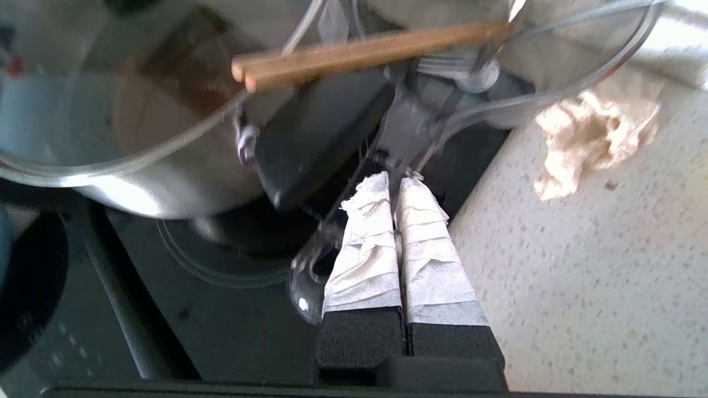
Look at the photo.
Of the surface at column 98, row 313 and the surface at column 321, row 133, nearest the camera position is the surface at column 321, row 133.
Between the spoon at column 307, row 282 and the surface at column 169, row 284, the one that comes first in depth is the spoon at column 307, row 282.
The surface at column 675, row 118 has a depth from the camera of 25.8 centimeters.
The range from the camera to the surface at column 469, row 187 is 26.7 centimeters.
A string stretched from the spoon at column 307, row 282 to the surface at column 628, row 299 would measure 21.2 centimeters.
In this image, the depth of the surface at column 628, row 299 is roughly 23.0 centimeters.
